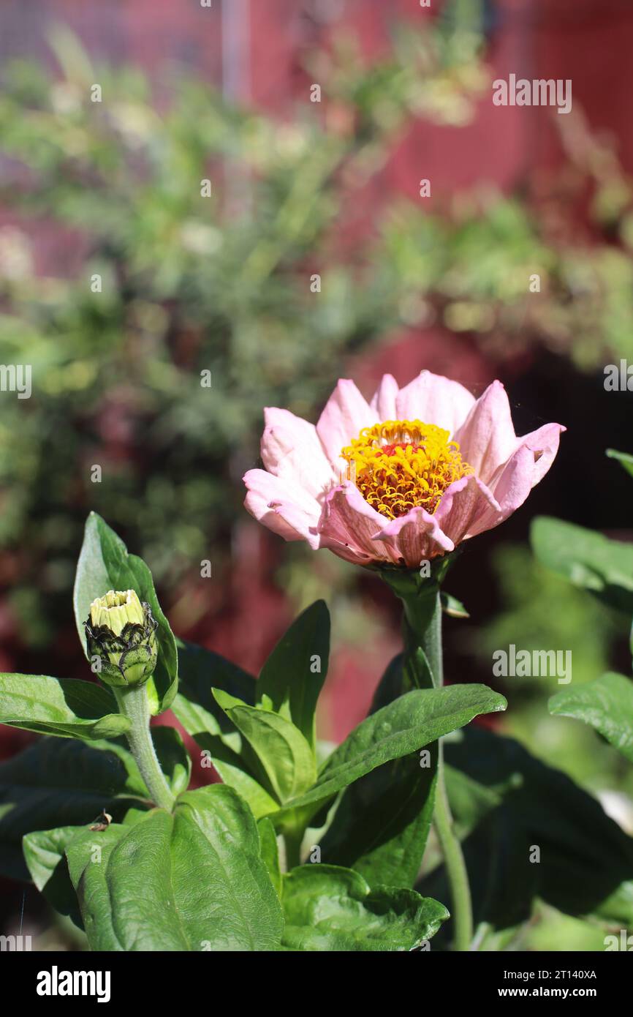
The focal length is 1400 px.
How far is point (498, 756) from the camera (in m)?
0.365
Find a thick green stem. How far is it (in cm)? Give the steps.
Position in the image: (443, 821)
Edge pixels: (409, 573), (464, 949)
Apparent size = √((464 − 409)² + (949 − 573)²) = 380 px
Real size ≈ 8.3 cm
Depth = focal length × real size / apparent size = 1400 × 8.3 / 380 = 30.6 cm
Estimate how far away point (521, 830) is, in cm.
35.1
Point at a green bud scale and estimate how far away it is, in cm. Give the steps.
Position in the image: (122, 638)
Edge pixels: (112, 590), (129, 685)
Apparent size = √((129 − 112)² + (685 − 590)²) = 97 px
Real size ≈ 1.9 cm
Depth = focal length × real size / apparent size = 1400 × 1.9 / 97 = 27.4 cm
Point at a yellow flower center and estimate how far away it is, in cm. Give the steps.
Position in the image: (403, 466)
Edge pixels: (348, 466), (469, 466)
Apparent size = 469 − 348 = 121 px
Real size ≈ 2.7 cm
Depth = focal length × real size / apparent size = 1400 × 2.7 / 121 = 31.2 cm
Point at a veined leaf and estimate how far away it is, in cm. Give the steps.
Position in the image: (399, 735)
Edge pixels: (273, 816), (487, 686)
Apparent size = √((487 − 273)² + (816 − 686)²) = 250 px
Real size ≈ 5.0 cm
Depth = focal length × real size / apparent size = 1400 × 5.0 / 250 = 28.0 cm
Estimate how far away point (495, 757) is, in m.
0.365
